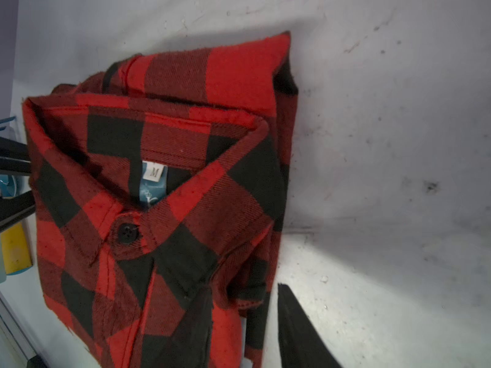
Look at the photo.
> If you kept only the pixel columns with index above width / 2, would the size tag at [153, 183] still be visible? Return JSON.
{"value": "no"}
> Seen from the wrist camera, if the arm fetches the size tag at [153, 183] and brings it back to the gripper's starting point, is the trip back a move to the left? Return JSON.
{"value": "no"}
> If you guide a person sharing the camera's view toward the black button at [125, 231] by clock directions, with 12 straight ahead, is it closer to 3 o'clock or 9 o'clock? Return JSON.
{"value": "9 o'clock"}
